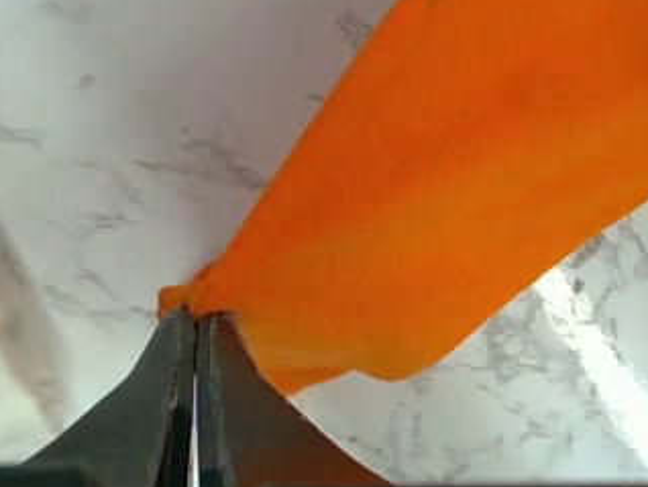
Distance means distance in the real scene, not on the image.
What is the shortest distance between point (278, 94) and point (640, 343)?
0.243 m

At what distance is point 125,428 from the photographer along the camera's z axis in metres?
0.088

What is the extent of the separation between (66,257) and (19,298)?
35mm

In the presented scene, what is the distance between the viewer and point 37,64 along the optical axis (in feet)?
1.430

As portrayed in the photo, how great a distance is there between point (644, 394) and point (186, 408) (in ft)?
1.386

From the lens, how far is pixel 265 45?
0.448 m

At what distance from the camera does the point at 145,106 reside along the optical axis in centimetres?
44.2

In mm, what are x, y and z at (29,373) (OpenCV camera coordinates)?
(-146, 65, 382)

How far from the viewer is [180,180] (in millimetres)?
444

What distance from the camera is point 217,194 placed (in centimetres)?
44.6

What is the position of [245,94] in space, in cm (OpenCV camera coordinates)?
(-4.5, -8.4, 44.7)

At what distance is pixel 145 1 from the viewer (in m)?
0.442

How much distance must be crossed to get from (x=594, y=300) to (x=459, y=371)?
0.084 m

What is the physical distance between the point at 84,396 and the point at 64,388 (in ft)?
0.041

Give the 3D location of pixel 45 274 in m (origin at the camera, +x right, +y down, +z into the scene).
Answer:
(-0.158, 0.018, 0.437)

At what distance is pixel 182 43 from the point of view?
44.4cm

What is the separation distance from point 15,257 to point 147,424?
379 mm

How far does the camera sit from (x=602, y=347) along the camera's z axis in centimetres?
46.7
